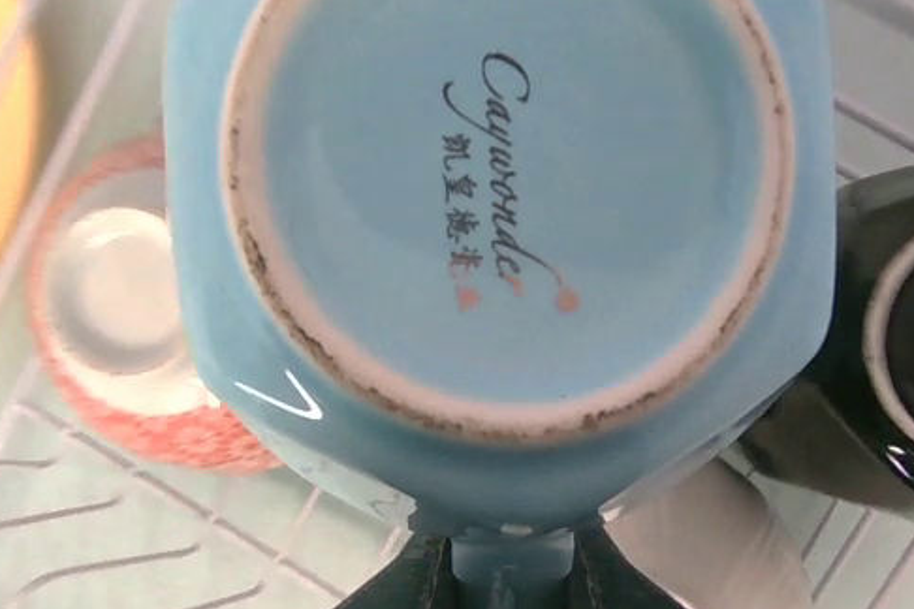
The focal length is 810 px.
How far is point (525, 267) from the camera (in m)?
0.09
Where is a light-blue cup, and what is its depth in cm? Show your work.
Position in the image: (499, 155)
Endpoints: (190, 336), (822, 336)
Span in the image = 822 - 190 = 632 px
True span ≈ 7.2 cm
Distance = focal length × true span / span in the image = 810 × 7.2 / 632 = 9.2 cm
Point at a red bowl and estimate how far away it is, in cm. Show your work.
Position in the image: (100, 275)
Endpoints: (74, 179), (180, 465)
Span in the image = √((180 - 74)² + (465 - 179)²) = 305 px
True span ≈ 8.8 cm
Distance = focal length × true span / span in the image = 810 × 8.8 / 305 = 23.4 cm
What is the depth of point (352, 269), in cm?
8.5
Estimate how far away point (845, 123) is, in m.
0.28
